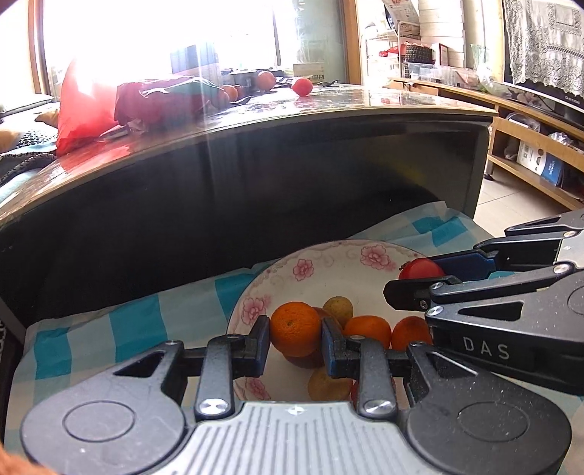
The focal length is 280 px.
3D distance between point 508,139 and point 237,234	1297 millimetres
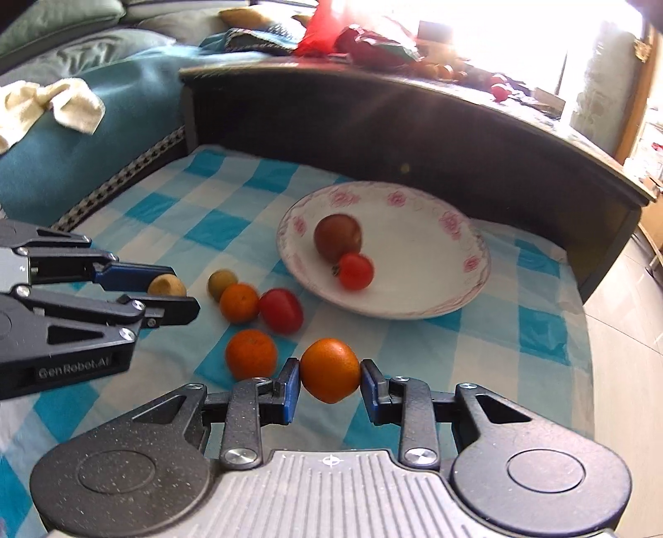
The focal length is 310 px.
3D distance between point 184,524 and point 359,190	314 millimetres
